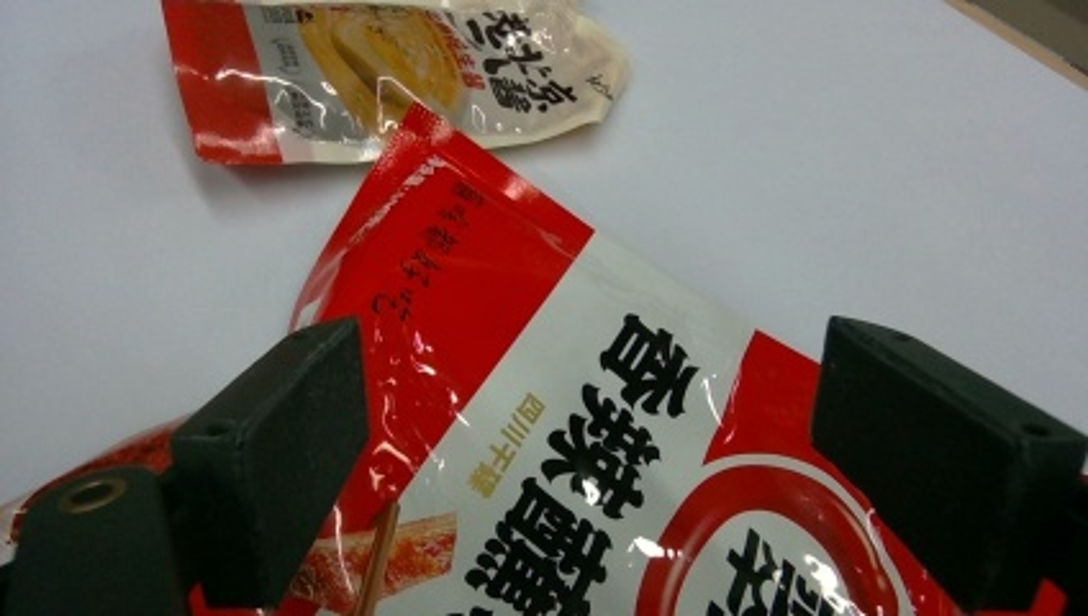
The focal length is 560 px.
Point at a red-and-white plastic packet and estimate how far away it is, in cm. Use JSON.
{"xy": [304, 73], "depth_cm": 16.7}
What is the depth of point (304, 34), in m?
0.17
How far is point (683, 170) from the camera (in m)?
0.21
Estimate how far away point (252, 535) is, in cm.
6.2
